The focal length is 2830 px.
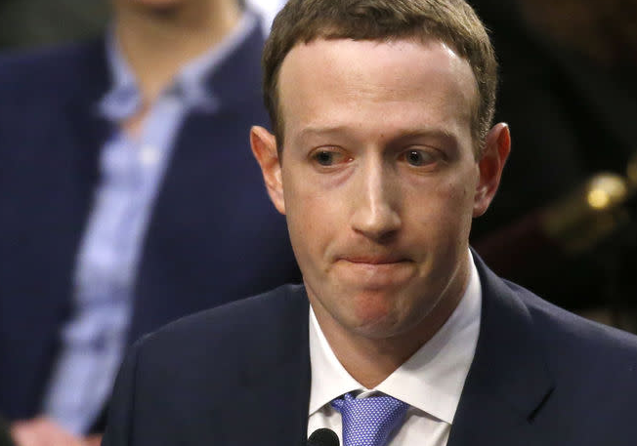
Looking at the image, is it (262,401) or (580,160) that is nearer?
(262,401)

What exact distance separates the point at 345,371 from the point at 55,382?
2.66 metres

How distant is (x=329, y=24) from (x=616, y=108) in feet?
15.6

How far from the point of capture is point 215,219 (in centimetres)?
587

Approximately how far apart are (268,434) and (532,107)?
4424 mm

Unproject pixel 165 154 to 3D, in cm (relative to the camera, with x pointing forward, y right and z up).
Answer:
(606, -33, 15)

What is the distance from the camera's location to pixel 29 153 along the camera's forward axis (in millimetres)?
6210

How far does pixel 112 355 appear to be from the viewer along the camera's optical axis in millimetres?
5968

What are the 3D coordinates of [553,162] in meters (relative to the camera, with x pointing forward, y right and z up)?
(7.61, 0.63, 0.16)

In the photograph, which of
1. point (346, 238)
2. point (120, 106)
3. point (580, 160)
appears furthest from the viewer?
point (580, 160)

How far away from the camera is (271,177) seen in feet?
11.7

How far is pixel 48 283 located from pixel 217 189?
430mm

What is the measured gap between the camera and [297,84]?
3.25 meters

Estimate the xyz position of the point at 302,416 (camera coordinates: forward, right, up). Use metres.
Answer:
(3.48, -0.02, -0.24)

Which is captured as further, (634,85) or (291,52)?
(634,85)

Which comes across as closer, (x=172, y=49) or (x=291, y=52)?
(x=291, y=52)

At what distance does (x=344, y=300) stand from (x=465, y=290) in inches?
14.2

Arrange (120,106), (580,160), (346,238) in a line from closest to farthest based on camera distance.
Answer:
1. (346,238)
2. (120,106)
3. (580,160)

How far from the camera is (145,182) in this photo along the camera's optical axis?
6.07 m

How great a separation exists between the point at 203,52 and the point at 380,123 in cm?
319

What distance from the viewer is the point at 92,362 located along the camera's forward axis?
6.01 meters

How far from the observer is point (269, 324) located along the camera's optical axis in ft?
12.3

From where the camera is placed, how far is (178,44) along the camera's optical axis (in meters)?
6.27
